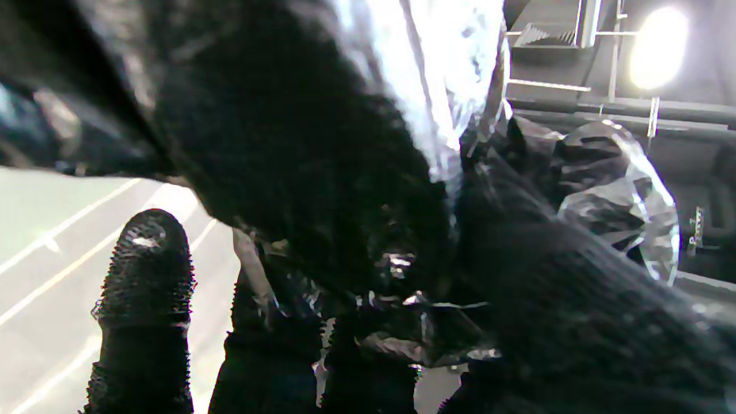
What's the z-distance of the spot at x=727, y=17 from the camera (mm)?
3573 mm, roughly.

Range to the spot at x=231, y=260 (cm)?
Approximately 59.4 cm.

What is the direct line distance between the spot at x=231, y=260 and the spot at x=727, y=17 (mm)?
Looks like 4514 mm.

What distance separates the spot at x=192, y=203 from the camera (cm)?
It's 53.0 cm away.

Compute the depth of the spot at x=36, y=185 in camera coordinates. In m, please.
I'd say 0.386 m.

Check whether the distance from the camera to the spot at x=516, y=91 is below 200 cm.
no

